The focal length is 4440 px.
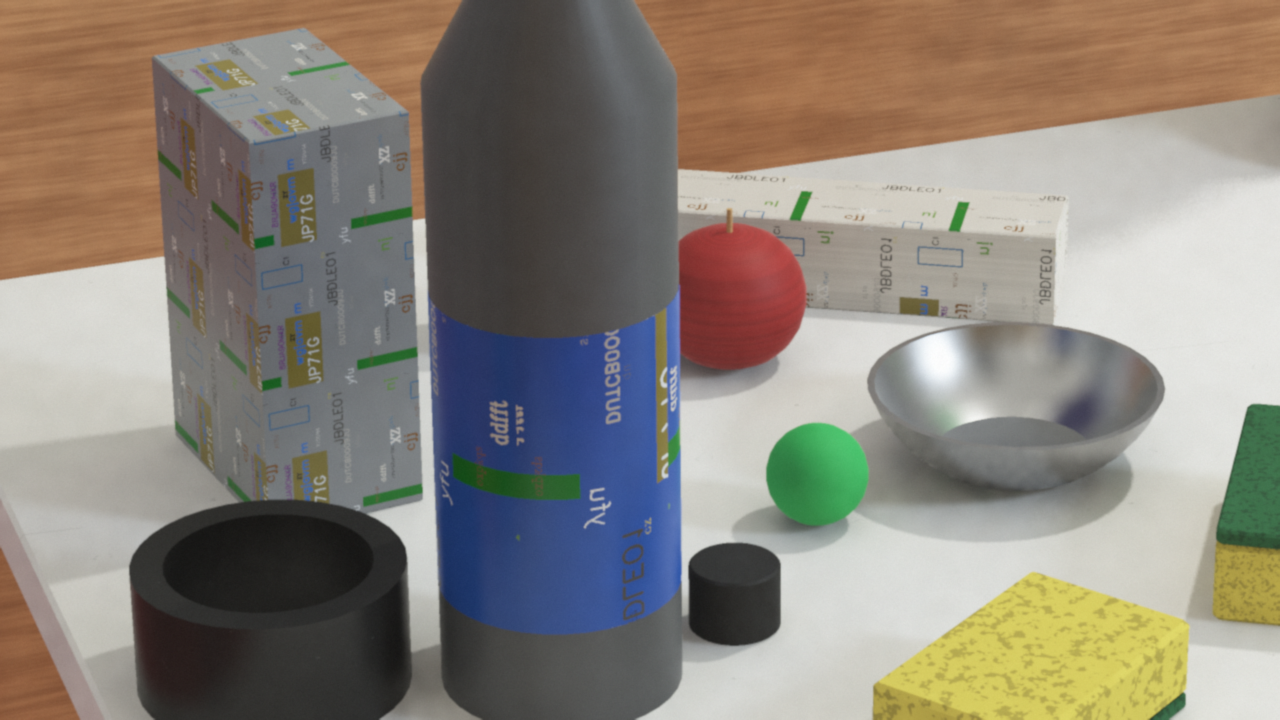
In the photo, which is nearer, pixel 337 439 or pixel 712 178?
pixel 337 439

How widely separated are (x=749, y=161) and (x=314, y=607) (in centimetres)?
77.0

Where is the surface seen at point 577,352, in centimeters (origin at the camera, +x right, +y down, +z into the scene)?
(-2.1, -0.3, 151.7)

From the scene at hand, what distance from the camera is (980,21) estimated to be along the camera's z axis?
2304mm

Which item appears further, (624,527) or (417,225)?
(417,225)

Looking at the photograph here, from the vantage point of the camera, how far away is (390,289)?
5.582 feet

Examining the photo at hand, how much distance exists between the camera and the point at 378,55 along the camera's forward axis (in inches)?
86.60

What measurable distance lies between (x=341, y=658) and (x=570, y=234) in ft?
0.598

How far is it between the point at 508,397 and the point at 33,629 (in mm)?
795

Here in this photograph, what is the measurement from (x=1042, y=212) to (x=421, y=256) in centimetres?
27.7

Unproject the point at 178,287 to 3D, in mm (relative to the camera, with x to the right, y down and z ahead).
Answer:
(-183, -29, 1758)

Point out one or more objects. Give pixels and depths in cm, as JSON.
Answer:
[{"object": "cylinder", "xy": [734, 594], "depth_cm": 162.6}]

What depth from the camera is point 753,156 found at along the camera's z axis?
2292 mm

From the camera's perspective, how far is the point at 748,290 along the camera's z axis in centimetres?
181.6

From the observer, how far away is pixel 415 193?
7.339 ft

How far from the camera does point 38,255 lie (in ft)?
7.162

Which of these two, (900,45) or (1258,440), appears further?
(900,45)

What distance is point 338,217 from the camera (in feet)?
5.508
